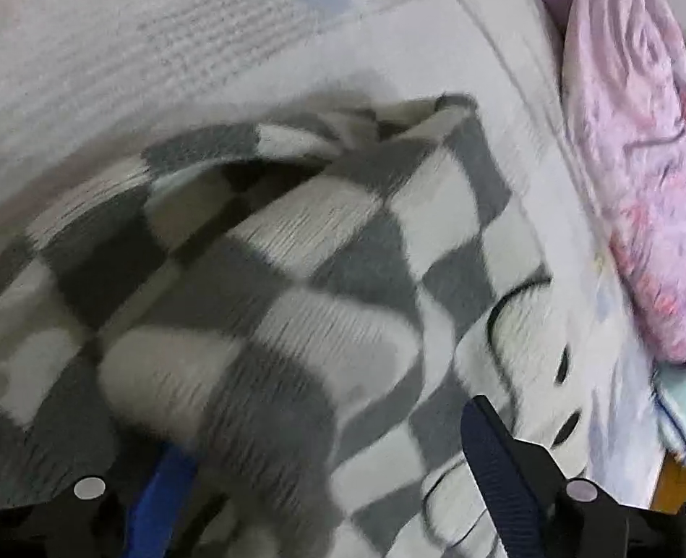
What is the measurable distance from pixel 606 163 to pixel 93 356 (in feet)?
2.253

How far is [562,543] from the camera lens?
63 mm

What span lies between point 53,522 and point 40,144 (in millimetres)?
148

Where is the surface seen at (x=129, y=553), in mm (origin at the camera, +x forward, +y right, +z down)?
(60, -38, 48)

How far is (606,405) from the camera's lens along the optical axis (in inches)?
23.24

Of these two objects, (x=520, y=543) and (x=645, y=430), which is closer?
(x=520, y=543)

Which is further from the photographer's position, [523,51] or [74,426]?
[523,51]

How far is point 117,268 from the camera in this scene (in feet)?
0.480

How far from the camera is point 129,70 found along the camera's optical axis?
0.551ft

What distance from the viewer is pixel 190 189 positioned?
6.52 inches

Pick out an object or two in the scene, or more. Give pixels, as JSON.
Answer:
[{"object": "grey-and-white checked knitted sweater", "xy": [278, 284]}]

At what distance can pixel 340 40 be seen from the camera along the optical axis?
10.09 inches

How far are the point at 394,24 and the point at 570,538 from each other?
33.8 centimetres

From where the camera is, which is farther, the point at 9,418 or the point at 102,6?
the point at 102,6

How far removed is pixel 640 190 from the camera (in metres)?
0.588

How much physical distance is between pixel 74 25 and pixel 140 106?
0.056 meters

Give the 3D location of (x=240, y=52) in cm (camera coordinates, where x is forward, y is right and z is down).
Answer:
(20.7, -5.4, -12.1)

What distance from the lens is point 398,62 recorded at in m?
0.294
